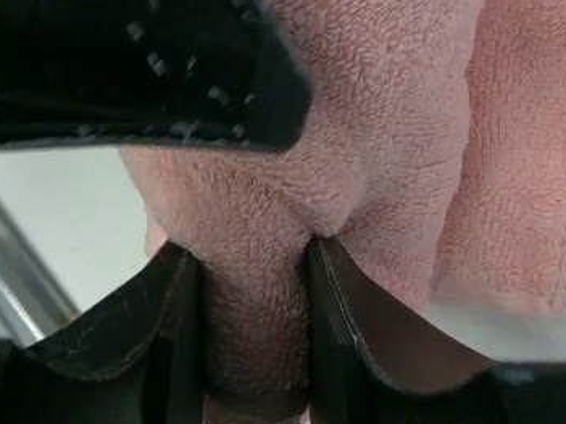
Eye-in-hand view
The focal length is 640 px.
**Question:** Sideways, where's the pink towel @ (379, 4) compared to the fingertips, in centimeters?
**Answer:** right 2.0 cm

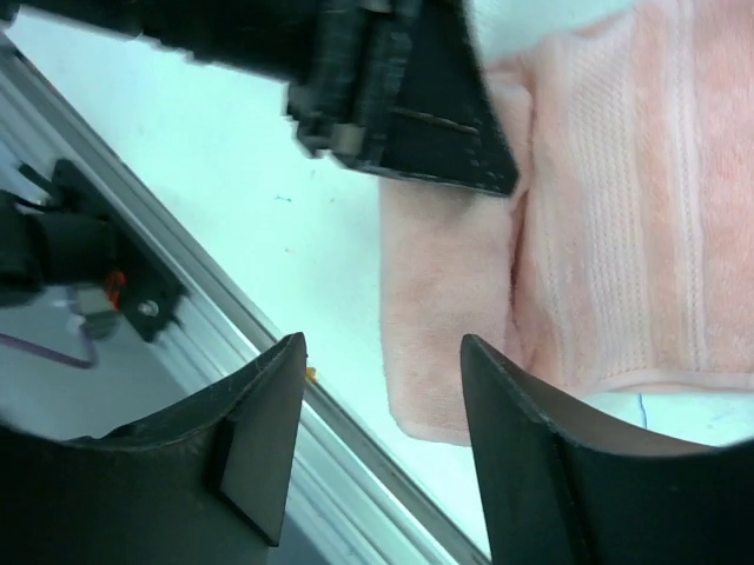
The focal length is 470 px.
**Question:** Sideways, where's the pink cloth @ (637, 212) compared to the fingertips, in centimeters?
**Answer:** right 12.6 cm

